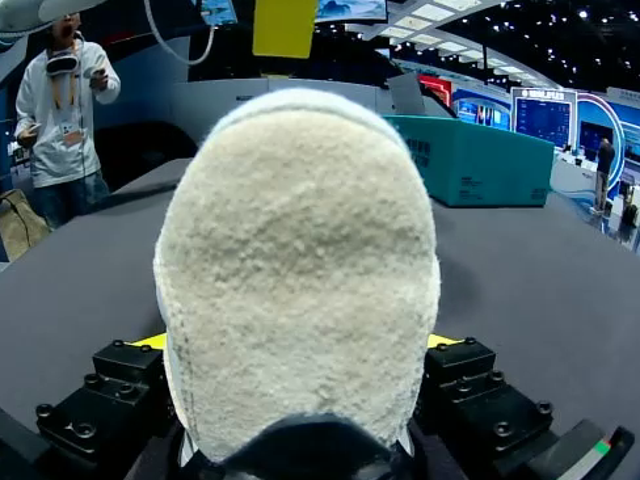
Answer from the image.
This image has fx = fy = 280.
What's the camera depth reading for the spot at (121, 28)?
Answer: 176 cm
closer one? the spot at (176, 84) / the spot at (96, 335)
Answer: the spot at (96, 335)
Let me know how far beyond the spot at (342, 378) the spot at (459, 91) sits along the viewing direction.
Answer: 461 cm
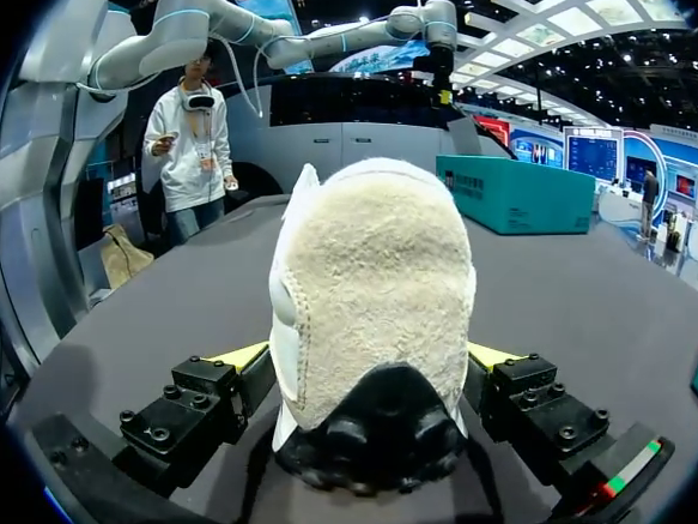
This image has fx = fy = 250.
What's the camera depth reading for the spot at (258, 137)?
Answer: 231 cm
closer one? the spot at (499, 132) / the spot at (322, 112)
Answer: the spot at (322, 112)
Let me know how far beyond the spot at (216, 341) the spot at (530, 126) sits along the viewing direction.
Answer: 396 cm
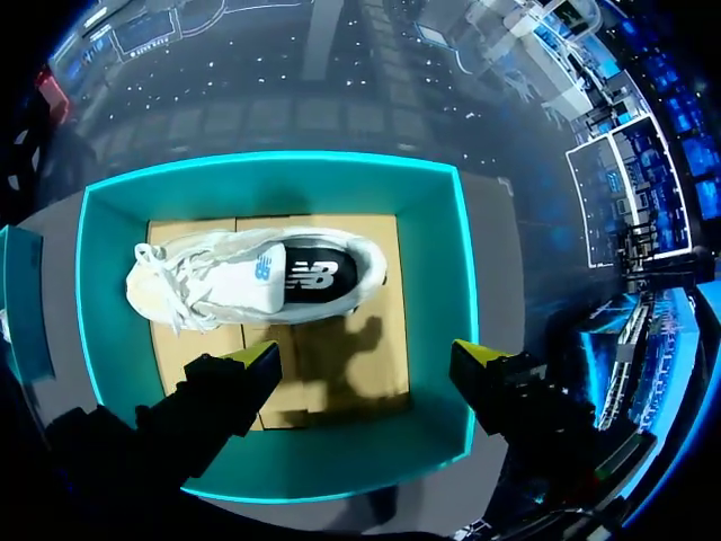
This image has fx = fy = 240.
What's the camera depth reading for the spot at (393, 460)?
Answer: 18 cm
closer one? the spot at (460, 442) / the spot at (403, 267)
Answer: the spot at (460, 442)
Let me know how far beyond the spot at (297, 233) the spot at (519, 344) sits along the viewing direction.
Answer: 19 cm
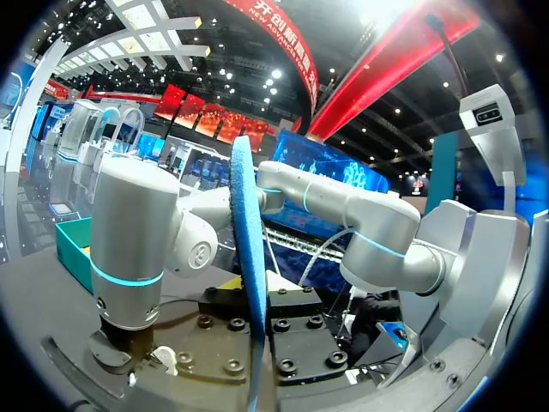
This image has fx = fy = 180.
What's the camera depth reading for the spot at (123, 172)?
Answer: 12 cm
closer one? the spot at (133, 213) / the spot at (254, 58)
Answer: the spot at (133, 213)
